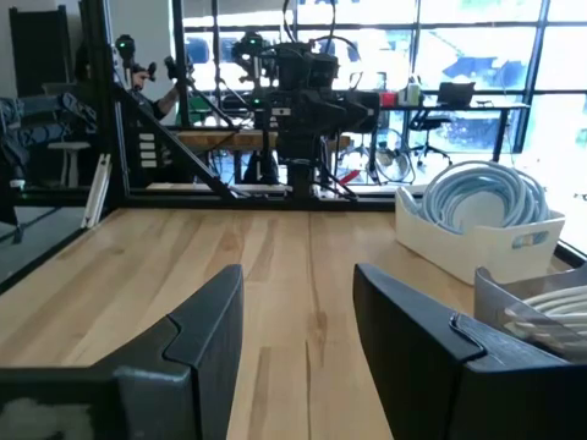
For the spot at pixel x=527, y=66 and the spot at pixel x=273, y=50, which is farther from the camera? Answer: The spot at pixel x=527, y=66
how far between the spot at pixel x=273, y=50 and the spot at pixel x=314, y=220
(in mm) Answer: About 291mm
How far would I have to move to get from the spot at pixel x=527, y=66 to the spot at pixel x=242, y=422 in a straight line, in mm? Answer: About 4700mm
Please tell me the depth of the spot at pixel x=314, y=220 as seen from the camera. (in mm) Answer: About 713mm
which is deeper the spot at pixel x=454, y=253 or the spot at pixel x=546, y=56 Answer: The spot at pixel x=546, y=56
